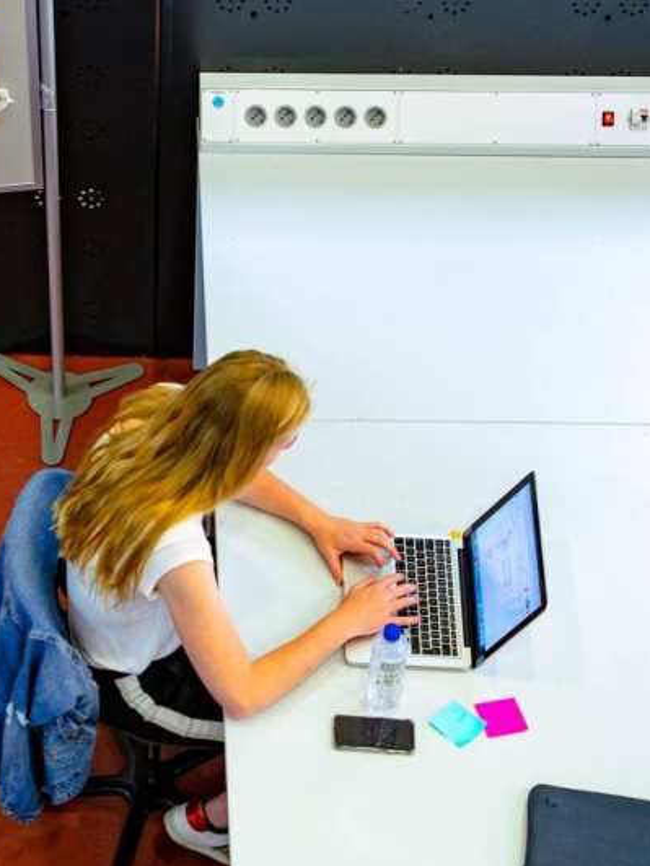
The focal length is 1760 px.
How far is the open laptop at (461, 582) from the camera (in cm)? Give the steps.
Opposite edges: (533, 474), (412, 665)
Actual size ≈ 31.8 cm
Apparent size = sqrt((533 - 412)^2 + (665 - 474)^2) = 226 px
Depth = focal length * actual size / apparent size = 1760 * 31.8 / 226 = 247.6 cm
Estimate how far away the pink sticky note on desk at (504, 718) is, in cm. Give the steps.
Opposite edges: (477, 716), (524, 716)
Actual size ≈ 6.4 cm
Apparent size = 524 - 477 = 47 px
Depth = focal length * actual size / apparent size = 1760 * 6.4 / 47 = 239.7 cm
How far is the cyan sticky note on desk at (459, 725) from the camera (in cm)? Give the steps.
Opposite edges: (442, 706), (473, 743)
Actual size ≈ 6.4 cm
Apparent size = sqrt((473 - 442)^2 + (743 - 706)^2) = 48 px
Depth = focal length * actual size / apparent size = 1760 * 6.4 / 48 = 234.7 cm
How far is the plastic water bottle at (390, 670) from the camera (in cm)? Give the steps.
Opposite edges: (394, 624), (381, 716)
Actual size ≈ 12.6 cm
Apparent size = sqrt((394 - 381)^2 + (716 - 624)^2) = 93 px
Depth = focal length * actual size / apparent size = 1760 * 12.6 / 93 = 238.5 cm
